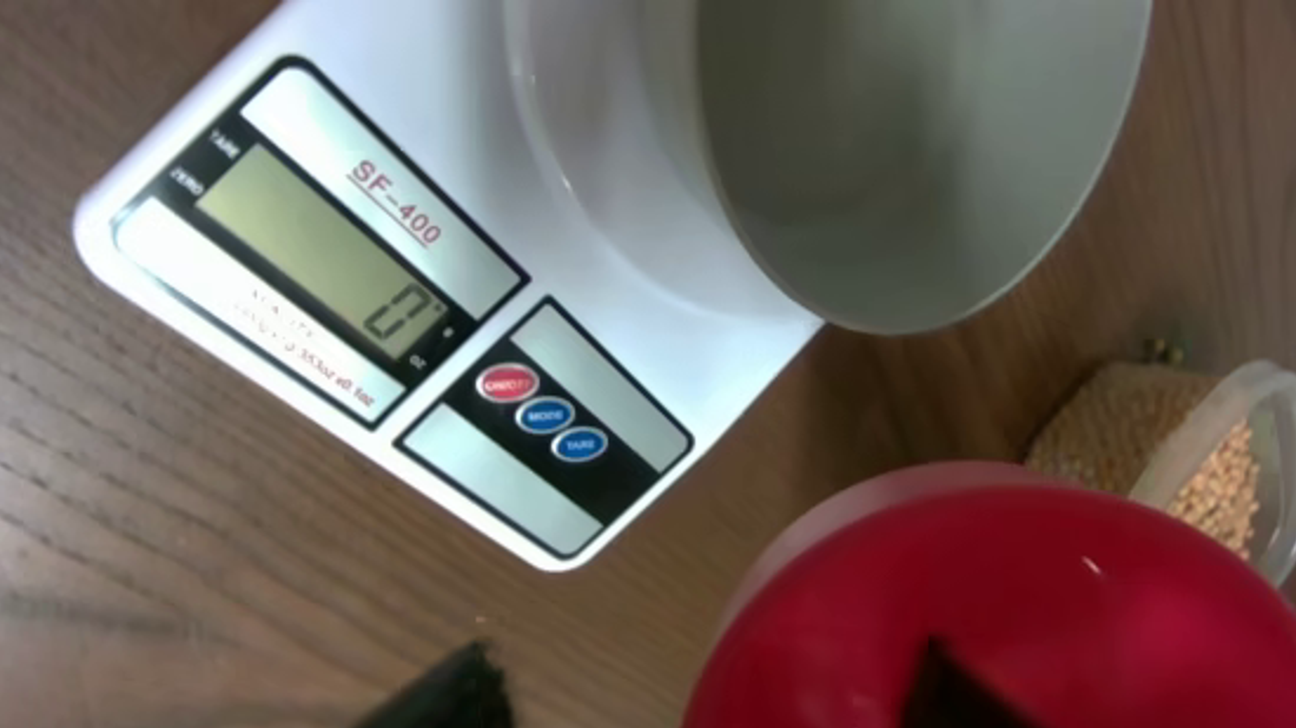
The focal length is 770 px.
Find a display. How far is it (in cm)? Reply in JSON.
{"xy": [265, 203], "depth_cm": 15.9}
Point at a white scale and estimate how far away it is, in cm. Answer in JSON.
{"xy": [342, 220], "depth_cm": 16.6}
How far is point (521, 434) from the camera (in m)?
0.210
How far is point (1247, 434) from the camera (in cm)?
34.4
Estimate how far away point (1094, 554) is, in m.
0.088
